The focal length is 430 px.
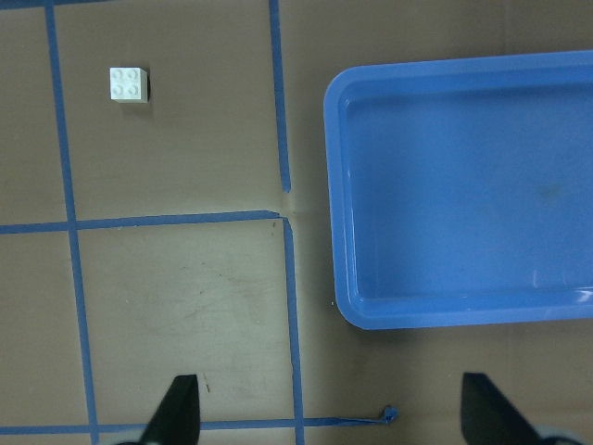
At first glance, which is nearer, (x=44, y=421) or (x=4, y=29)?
(x=4, y=29)

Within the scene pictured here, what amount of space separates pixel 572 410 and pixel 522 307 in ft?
0.49

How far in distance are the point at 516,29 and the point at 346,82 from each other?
189 millimetres

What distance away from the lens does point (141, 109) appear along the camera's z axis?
0.46 meters

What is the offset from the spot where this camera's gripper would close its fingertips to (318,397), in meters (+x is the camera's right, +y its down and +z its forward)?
(0.009, 0.137, 0.322)

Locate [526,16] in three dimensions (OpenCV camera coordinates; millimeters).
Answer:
(232, -212, 436)

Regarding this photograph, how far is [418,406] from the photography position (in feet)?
1.57

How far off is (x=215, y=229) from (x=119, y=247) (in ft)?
0.36

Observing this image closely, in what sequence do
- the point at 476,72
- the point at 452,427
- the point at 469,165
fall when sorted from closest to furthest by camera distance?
the point at 476,72 < the point at 469,165 < the point at 452,427

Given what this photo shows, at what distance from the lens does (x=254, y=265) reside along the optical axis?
18.55 inches

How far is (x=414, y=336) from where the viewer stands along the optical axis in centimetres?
47.2

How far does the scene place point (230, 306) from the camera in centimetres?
47.6

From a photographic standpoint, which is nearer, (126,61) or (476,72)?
(476,72)

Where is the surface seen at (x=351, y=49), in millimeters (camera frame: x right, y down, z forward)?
(55, -181, 446)

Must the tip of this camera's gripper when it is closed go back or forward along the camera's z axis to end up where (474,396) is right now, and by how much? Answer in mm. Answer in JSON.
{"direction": "back", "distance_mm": 26}

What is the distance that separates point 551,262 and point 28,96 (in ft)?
1.94

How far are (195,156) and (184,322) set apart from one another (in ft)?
0.60

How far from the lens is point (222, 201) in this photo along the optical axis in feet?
1.53

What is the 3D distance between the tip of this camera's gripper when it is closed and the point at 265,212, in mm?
317

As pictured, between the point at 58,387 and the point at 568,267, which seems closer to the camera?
the point at 568,267

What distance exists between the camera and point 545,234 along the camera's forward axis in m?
0.46

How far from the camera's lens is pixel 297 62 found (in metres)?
0.45

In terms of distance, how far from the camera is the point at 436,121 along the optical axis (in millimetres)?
448

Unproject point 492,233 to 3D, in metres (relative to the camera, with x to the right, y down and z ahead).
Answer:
(0.206, 0.009, 0.457)

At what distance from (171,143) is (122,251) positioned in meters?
0.13

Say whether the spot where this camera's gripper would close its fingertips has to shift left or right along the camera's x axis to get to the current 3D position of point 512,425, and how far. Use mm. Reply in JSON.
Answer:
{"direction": "right", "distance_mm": 44}

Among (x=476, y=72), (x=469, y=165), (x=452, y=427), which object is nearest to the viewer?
(x=476, y=72)
